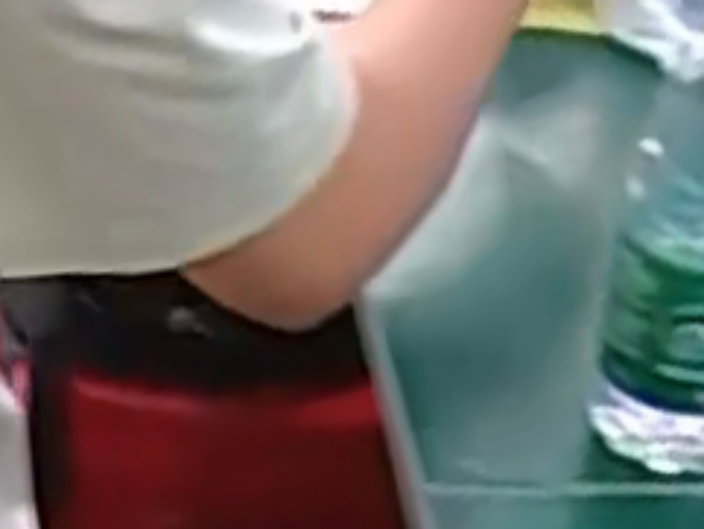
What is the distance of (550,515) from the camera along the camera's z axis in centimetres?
65.5

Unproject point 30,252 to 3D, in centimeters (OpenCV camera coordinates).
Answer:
(-10.6, -0.4, 63.7)

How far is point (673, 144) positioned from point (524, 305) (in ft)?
0.535

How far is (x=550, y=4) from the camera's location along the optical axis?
1.047 m

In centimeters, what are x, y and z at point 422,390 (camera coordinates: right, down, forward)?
(2.7, 4.9, 76.1)

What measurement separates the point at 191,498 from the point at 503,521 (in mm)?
548

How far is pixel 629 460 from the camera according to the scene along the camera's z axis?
0.667 meters

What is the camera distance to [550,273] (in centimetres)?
79.2

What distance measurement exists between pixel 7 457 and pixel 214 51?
7.26 inches

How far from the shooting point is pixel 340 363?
3.905 feet

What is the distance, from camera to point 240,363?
3.885 feet

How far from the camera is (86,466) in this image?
46.17 inches

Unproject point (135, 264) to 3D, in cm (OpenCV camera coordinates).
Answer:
(-7.0, 0.0, 62.5)

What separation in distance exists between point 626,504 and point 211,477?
55.4 cm

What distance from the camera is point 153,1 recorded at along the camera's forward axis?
0.577 m

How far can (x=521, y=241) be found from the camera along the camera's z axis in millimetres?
818
